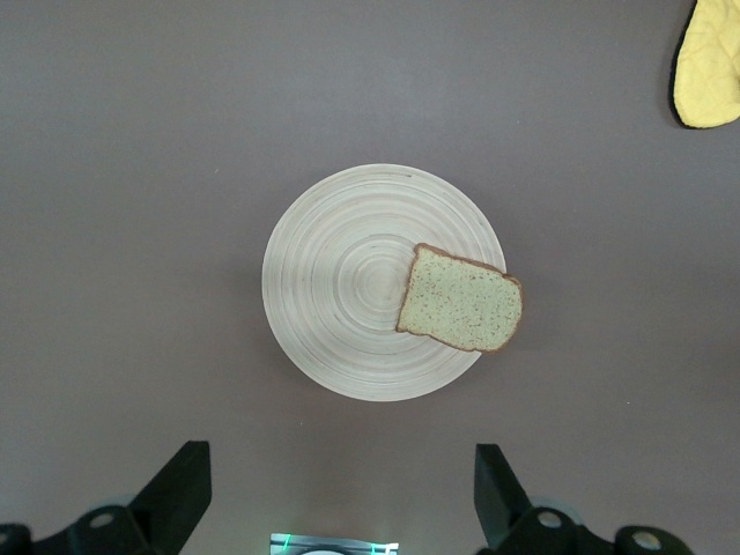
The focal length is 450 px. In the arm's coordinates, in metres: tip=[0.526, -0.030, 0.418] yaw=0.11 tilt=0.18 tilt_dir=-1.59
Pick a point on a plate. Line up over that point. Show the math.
Plate: at (340, 248)
Spot straight below the gripper: (372, 246)
Error right in the image ≈ -0.039 m
Error up in the image ≈ -0.001 m
Image right, in the arm's axes = (cos(yaw), sin(yaw)) = (cos(0.11), sin(0.11)) = (0.994, 0.110)
Image up, in the arm's axes = (-sin(yaw), cos(yaw)) = (-0.110, 0.994)
Move = error right × image right + error up × image up = -0.039 × (0.994, 0.110) + (-0.001) × (-0.110, 0.994) = (-0.039, -0.005) m
Goal = tip + move = (0.526, -0.030) + (-0.039, -0.005) = (0.487, -0.035) m
Distance to move = √((-0.039)² + (-0.005)²) = 0.039 m
Lined up to begin with (within 0.02 m)? 0.039 ≥ 0.02, so no
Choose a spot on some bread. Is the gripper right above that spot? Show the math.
Bread: at (460, 303)
Spot straight below the gripper: (372, 246)
Error right in the image ≈ 0.106 m
Error up in the image ≈ -0.065 m
Image right, in the arm's axes = (cos(yaw), sin(yaw)) = (cos(0.11), sin(0.11)) = (0.994, 0.110)
Image up, in the arm's axes = (-sin(yaw), cos(yaw)) = (-0.110, 0.994)
Move = error right × image right + error up × image up = 0.106 × (0.994, 0.110) + (-0.065) × (-0.110, 0.994) = (0.113, -0.053) m
Goal = tip + move = (0.526, -0.030) + (0.113, -0.053) = (0.639, -0.083) m
Distance to move = √(0.113² + (-0.053)²) = 0.125 m
Lined up (within 0.02 m)? 0.125 ≥ 0.02, so no
